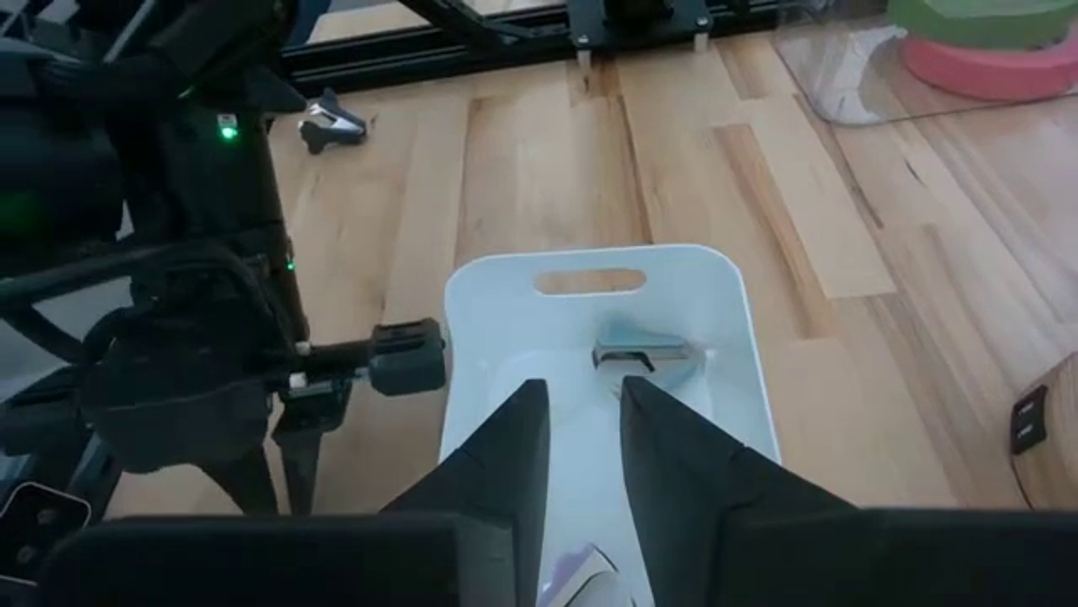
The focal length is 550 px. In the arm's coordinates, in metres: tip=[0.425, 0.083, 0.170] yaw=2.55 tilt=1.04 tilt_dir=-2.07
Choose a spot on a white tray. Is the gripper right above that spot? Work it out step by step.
White tray: pixel (522, 331)
Going straight down, the gripper lands at: (616, 589)
Offset right in the picture: about -0.038 m
Offset up in the picture: about 0.124 m
Picture right, in the arm's axes = (cos(yaw), sin(yaw)) = (cos(2.55), sin(2.55)) = (-0.830, 0.558)
Picture up, in the arm's axes = (-sin(yaw), cos(yaw)) = (-0.558, -0.830)
Move = offset right * picture right + offset up * picture up = -0.038 * (-0.830, 0.558) + 0.124 * (-0.558, -0.830) = (-0.038, -0.124) m
New position = tip + move = (0.425, 0.083) + (-0.038, -0.124) = (0.387, -0.041) m
Length of the move = sqrt((-0.038)^2 + (-0.124)^2) = 0.130 m
Lined up (within 0.02 m)? 0.130 >= 0.02, so no
